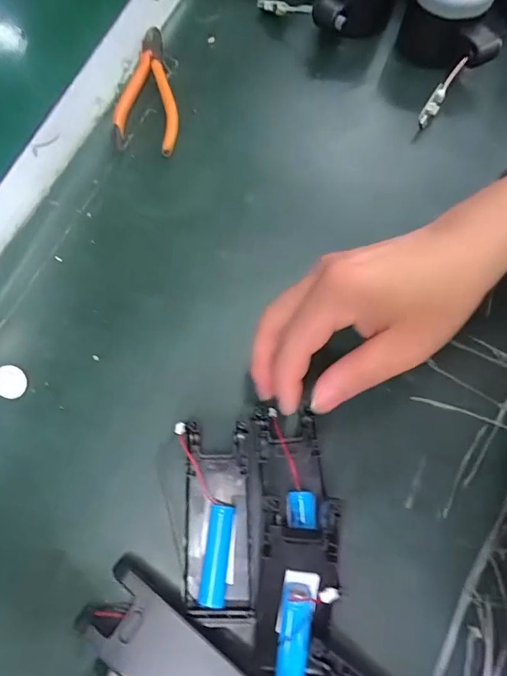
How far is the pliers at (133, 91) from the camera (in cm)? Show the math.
Edges: (153, 26), (169, 156)
True size across the view ≈ 10.7 cm
Apparent size = sqrt((169 - 153)^2 + (156 - 26)^2) = 131 px
Focal length ≈ 430 px
Distance from the camera = focal length * true size / apparent size = 430 * 10.7 / 131 = 35.1 cm
